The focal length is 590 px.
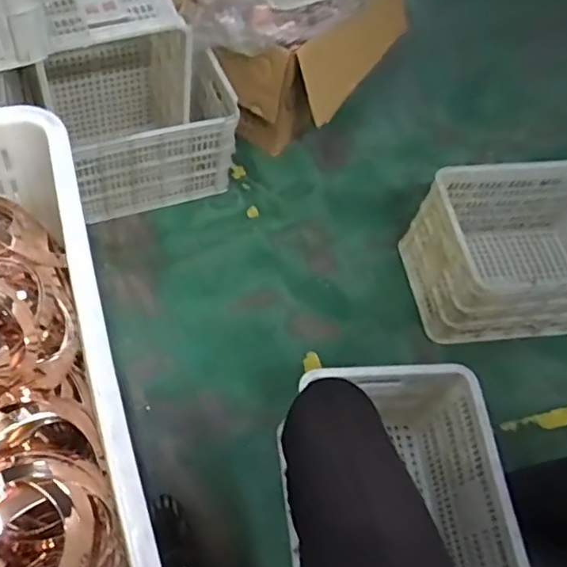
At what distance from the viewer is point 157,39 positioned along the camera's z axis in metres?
1.56

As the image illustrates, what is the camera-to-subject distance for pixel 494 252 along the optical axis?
185.9 cm

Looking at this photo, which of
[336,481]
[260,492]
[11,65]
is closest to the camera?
[336,481]

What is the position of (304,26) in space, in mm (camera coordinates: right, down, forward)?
(35, -635, 1591)

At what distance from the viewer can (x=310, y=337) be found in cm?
161.7

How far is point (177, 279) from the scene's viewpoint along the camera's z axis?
5.556 feet

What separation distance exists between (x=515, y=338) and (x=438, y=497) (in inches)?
20.34

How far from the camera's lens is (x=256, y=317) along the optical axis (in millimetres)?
1646

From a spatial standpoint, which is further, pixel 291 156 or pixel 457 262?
pixel 291 156

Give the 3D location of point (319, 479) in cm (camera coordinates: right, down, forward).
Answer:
(3.4, 20.4, 60.0)

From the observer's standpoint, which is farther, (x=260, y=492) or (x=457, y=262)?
(x=457, y=262)

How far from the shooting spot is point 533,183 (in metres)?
1.68

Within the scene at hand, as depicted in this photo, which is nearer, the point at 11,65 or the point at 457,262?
the point at 11,65

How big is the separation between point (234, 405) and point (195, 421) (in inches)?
4.08

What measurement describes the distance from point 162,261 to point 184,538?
79.9cm

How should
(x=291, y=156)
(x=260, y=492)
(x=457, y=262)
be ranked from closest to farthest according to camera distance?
(x=260, y=492), (x=457, y=262), (x=291, y=156)

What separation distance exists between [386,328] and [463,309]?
0.21m

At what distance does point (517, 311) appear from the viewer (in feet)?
5.13

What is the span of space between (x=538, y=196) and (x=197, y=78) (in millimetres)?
992

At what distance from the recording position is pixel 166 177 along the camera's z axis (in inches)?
64.64

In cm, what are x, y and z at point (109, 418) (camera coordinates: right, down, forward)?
(-12.4, 9.6, 39.3)

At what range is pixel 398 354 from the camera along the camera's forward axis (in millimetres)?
1637

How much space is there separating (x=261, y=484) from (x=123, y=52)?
1182 millimetres
